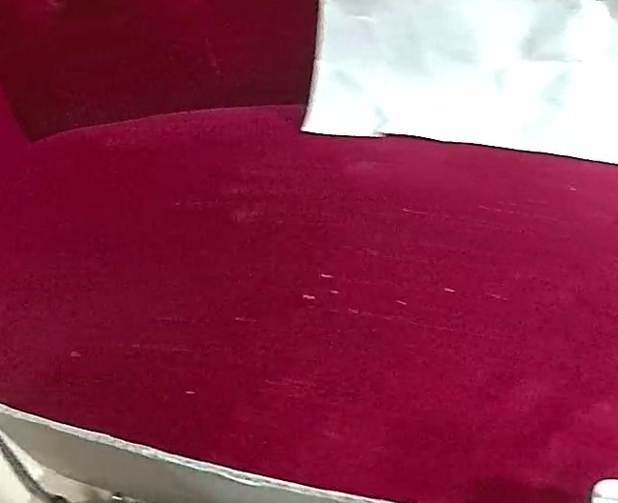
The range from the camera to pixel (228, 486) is 174 millimetres.
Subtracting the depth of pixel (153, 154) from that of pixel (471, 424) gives -208 millimetres.
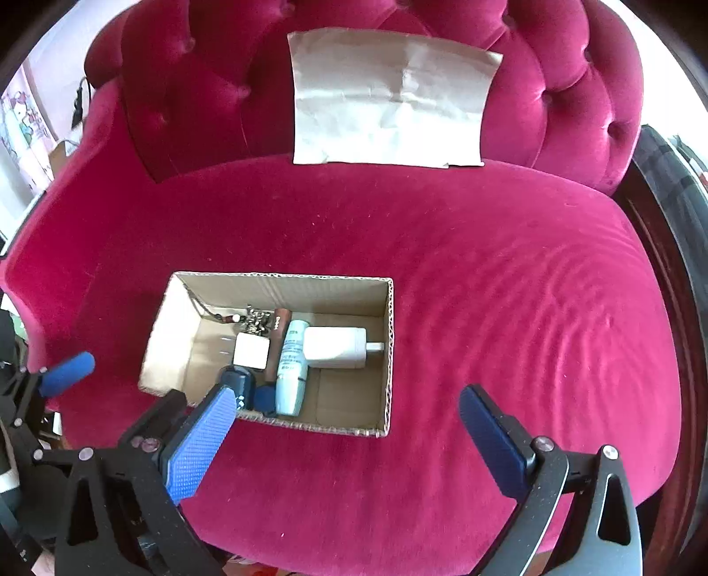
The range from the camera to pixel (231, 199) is 359 millimetres.
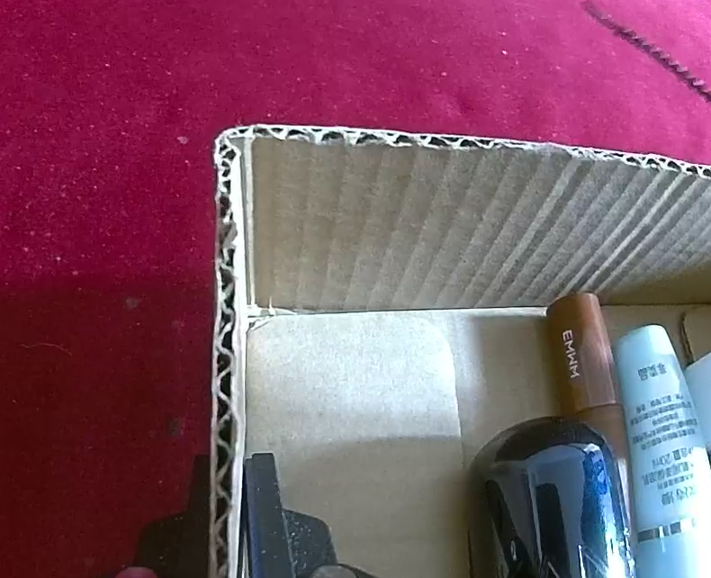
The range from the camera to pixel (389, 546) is 123 millimetres.
